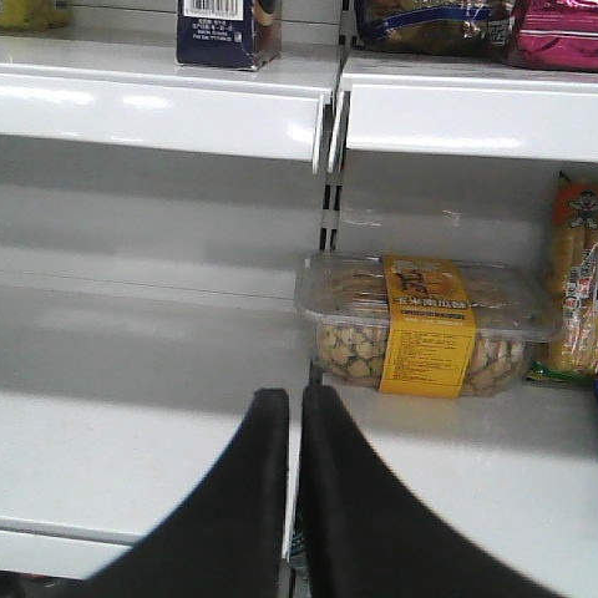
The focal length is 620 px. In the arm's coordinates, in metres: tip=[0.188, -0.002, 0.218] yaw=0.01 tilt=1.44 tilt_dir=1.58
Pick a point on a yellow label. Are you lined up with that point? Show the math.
Yellow label: at (432, 323)
Where the gripper would land if lowered vertically: (291, 434)
Gap right in the image ≈ 0.135 m
Gap up in the image ≈ 0.353 m
Image right, in the arm's axes = (cos(yaw), sin(yaw)) = (cos(0.01), sin(0.01)) = (1.000, 0.010)
Image up, in the arm's axes = (-sin(yaw), cos(yaw)) = (-0.010, 1.000)
Move = gap right × image right + gap up × image up = 0.135 × (1.000, 0.010) + 0.353 × (-0.010, 1.000) = (0.131, 0.354) m
New position = tip + move = (0.188, -0.002) + (0.131, 0.354) = (0.319, 0.352) m
Length of the move = √(0.131² + 0.354²) = 0.377 m
Lined up (within 0.02 m)? 0.377 ≥ 0.02, so no
